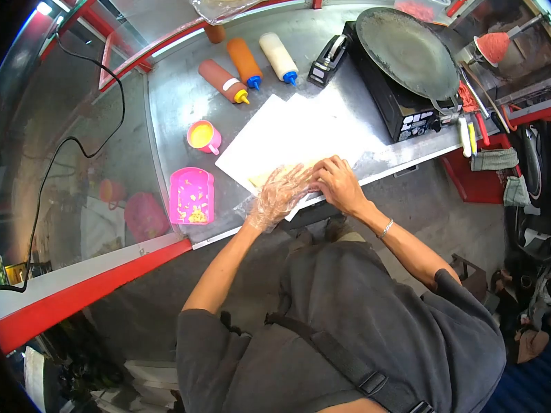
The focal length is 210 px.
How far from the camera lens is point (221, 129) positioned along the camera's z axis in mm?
565

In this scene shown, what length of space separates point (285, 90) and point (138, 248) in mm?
549

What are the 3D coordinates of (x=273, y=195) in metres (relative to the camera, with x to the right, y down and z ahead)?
(-0.006, -0.026, 0.498)

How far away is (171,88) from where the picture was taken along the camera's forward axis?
1.855ft

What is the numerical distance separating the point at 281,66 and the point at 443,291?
636mm

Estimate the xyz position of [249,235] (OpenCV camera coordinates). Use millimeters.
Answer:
(-59, 66, 479)

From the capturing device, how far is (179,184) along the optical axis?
1.859ft

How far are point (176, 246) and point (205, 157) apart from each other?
0.254 metres

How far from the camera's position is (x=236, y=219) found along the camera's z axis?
0.558 metres

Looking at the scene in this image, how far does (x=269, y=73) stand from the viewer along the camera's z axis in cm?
54.7

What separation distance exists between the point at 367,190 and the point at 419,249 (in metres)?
1.191

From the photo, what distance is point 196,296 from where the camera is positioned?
1.276ft

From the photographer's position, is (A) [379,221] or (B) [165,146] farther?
(B) [165,146]

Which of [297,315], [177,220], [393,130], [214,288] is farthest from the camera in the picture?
[177,220]

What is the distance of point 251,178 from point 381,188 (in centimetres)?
126.8

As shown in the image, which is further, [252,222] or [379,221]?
[252,222]

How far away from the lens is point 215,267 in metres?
0.426

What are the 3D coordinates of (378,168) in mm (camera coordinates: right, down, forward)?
(285, -108, 539)

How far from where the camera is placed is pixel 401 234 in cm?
38.7

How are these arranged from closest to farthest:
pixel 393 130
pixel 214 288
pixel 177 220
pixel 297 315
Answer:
pixel 297 315 → pixel 214 288 → pixel 393 130 → pixel 177 220

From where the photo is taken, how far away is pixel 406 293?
268 millimetres

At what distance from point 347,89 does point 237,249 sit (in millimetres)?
538
